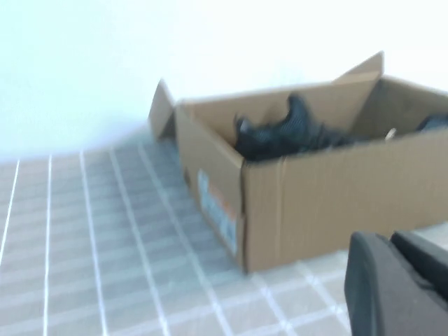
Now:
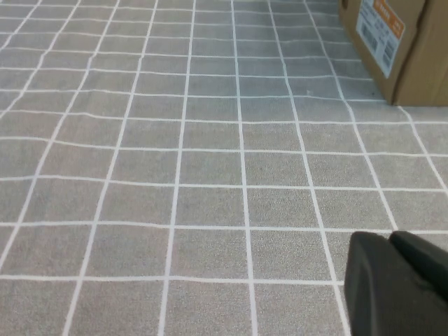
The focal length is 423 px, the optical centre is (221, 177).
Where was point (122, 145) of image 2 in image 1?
out of view
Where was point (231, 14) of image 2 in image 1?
[87, 207]
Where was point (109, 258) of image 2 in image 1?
out of view
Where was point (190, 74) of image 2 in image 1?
[49, 293]
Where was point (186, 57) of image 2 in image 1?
[43, 272]
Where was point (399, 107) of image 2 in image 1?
[253, 275]
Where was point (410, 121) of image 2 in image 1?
[265, 288]
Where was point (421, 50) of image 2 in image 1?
[254, 227]
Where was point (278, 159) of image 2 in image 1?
out of view
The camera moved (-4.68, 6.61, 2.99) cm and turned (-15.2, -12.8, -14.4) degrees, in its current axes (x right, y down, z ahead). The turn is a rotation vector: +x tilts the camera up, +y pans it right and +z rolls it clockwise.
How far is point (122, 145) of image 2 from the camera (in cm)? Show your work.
In image 1: out of view, so can't triangulate
Depth ~ 33.2 cm
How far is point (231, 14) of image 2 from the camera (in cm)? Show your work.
In image 1: (87, 207)
Lens distortion: small
Without the rotation = (87, 207) rotated by (15.2, 12.8, 14.4) degrees = (194, 73)
Shift in y = 73 - 14 = 59 px
Pixels from centre = 73 - 177 = -104 px
Depth = (focal length * move down - pixels from centre * move ahead) / shift = (423 * 6.61 - (-104) * 2.99) / 59 = (2796.03 - (-310.96)) / 59 = 3106.99 / 59 = 52.7 cm
